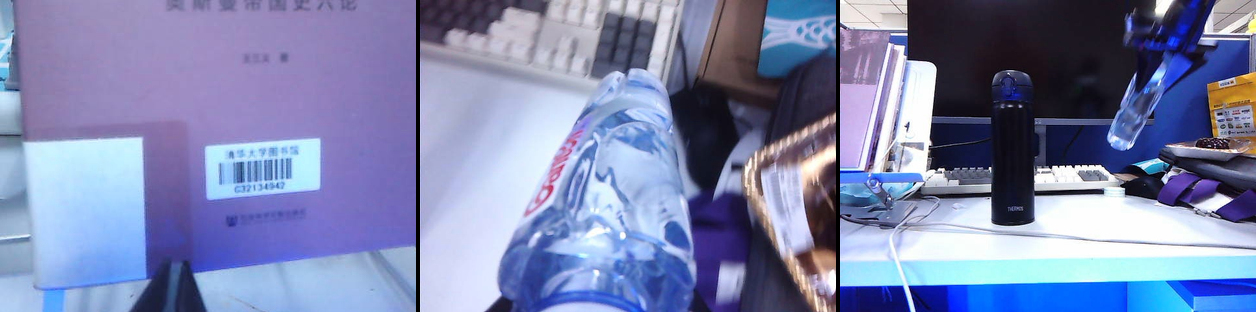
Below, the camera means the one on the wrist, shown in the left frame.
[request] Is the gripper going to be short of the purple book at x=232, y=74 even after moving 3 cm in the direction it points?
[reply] yes
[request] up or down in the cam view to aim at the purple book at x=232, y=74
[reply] up
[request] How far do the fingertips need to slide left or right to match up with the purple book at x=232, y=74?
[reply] right 1.5 cm
